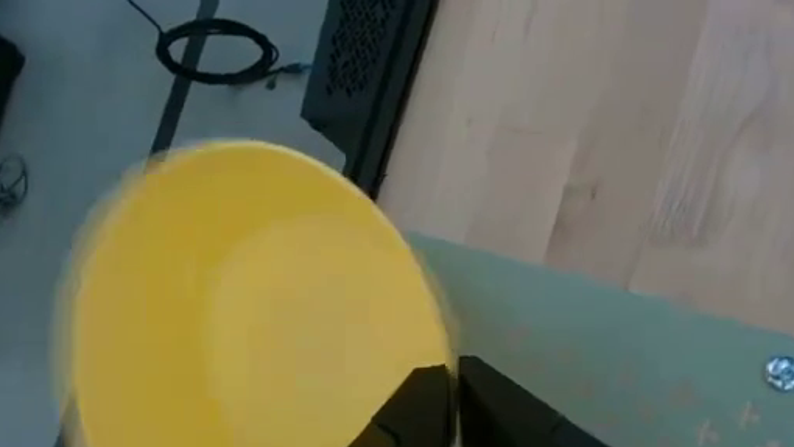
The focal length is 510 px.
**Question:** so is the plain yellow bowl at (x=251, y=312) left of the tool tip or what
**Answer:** yes

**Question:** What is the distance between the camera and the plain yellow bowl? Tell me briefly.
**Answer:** The plain yellow bowl sits about 16.1 cm away.

